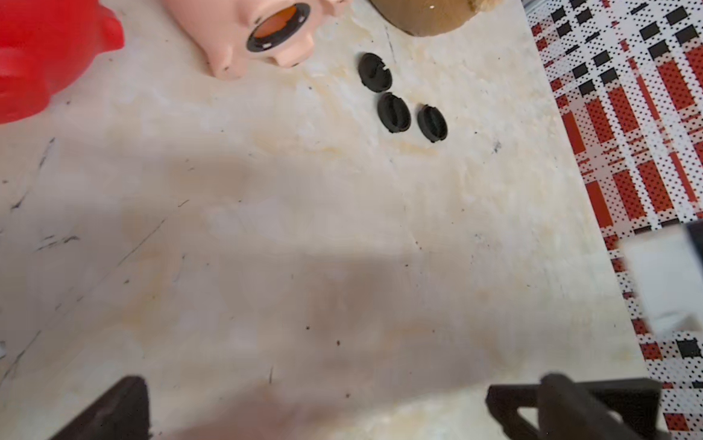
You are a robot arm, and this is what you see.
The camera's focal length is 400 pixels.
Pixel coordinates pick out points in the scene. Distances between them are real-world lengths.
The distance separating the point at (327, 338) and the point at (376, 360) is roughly 39 millimetres.
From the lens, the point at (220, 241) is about 230 millimetres away.
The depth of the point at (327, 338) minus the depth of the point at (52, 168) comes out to 69 millimetres.
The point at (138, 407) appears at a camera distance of 95 millimetres.
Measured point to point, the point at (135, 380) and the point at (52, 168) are 143 millimetres apart.
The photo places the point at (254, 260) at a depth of 240 millimetres.
